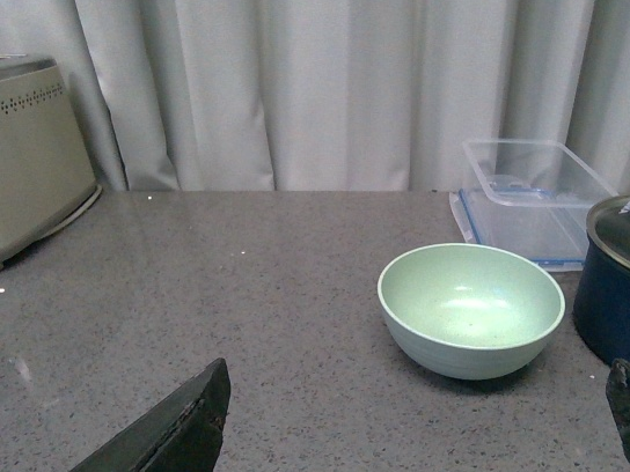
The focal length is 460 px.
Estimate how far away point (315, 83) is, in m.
0.59
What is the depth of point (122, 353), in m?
0.38
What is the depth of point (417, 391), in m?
0.34
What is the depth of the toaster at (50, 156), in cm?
56.0
